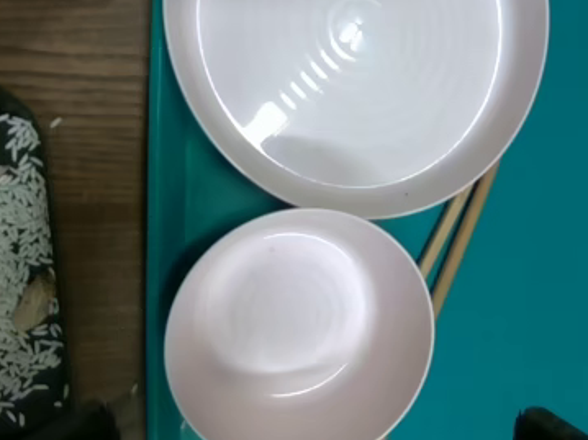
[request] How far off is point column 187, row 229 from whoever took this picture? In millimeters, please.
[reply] about 261 mm
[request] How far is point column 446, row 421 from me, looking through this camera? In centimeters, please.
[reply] about 30.2 cm
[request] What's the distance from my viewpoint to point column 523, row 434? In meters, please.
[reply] about 0.090 m
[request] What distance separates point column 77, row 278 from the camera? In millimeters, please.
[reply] about 255 mm
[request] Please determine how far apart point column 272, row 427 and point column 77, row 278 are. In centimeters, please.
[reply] about 11.7 cm
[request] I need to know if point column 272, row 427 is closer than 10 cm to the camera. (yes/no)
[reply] no
